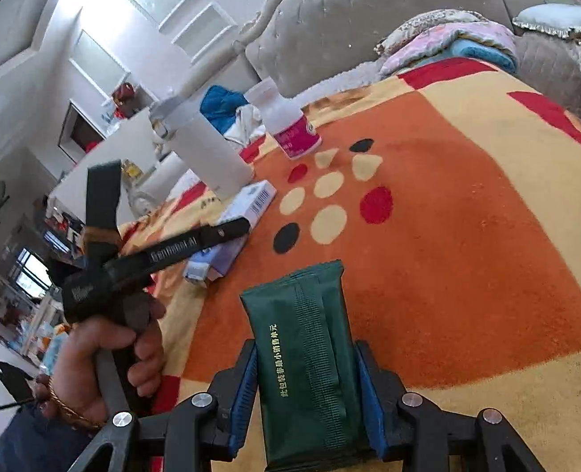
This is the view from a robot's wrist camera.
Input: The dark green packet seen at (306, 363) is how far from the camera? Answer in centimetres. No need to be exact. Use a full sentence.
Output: The camera is separated from the dark green packet seen at (306, 363) by 10 centimetres.
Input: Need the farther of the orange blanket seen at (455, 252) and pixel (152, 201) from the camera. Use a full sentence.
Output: Out of the orange blanket seen at (455, 252) and pixel (152, 201), the one further from the camera is pixel (152, 201).
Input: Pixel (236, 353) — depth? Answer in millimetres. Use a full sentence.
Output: Along the camera's viewing axis, pixel (236, 353) is 166 millimetres out.
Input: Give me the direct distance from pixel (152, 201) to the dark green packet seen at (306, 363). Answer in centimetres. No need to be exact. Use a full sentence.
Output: The distance separating pixel (152, 201) and the dark green packet seen at (306, 363) is roughly 178 centimetres.
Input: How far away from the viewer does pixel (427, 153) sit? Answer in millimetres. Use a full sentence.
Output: Measured from the camera, pixel (427, 153) is 180 millimetres away.
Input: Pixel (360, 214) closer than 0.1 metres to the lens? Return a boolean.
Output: False
